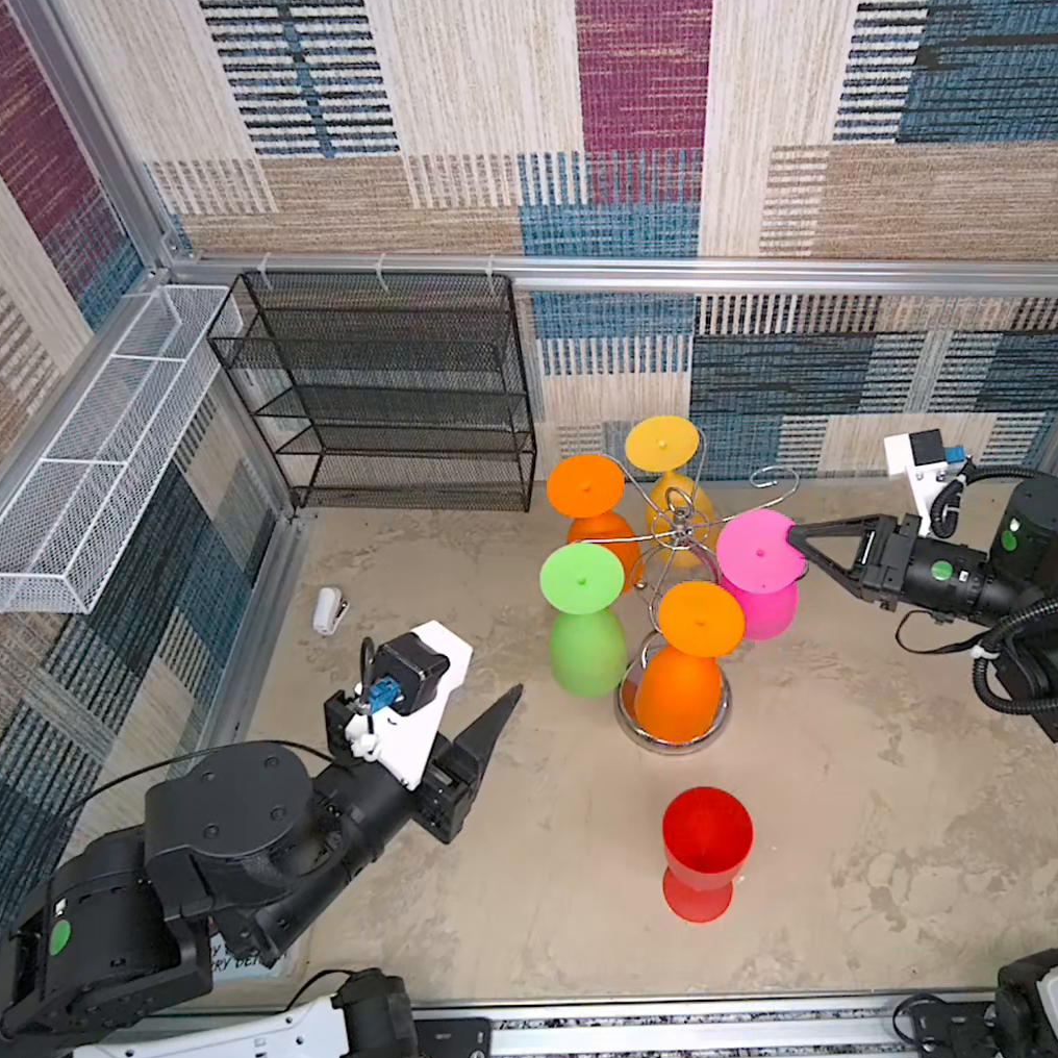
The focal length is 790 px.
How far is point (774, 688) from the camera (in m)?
1.015
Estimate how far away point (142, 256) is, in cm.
92.4
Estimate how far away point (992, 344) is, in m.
1.097
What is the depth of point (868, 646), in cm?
105.2
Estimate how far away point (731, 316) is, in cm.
105.4
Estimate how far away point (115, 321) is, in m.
0.866
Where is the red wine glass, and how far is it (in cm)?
(707, 839), 79.6 cm
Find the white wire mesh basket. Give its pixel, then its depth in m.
(55, 538), 0.720 m
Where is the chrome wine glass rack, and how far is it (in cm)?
(679, 746), 96.4 cm
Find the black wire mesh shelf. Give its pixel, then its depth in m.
(373, 391), 1.126 m
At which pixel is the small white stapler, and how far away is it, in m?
(331, 606), 1.053 m
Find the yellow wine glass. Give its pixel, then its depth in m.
(683, 523), 0.741 m
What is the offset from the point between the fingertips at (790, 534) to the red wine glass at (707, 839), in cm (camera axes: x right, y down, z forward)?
-6.1, 30.3, 11.8
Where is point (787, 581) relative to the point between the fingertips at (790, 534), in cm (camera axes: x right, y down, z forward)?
-0.3, 4.0, -0.1
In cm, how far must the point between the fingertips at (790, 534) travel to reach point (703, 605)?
9.7
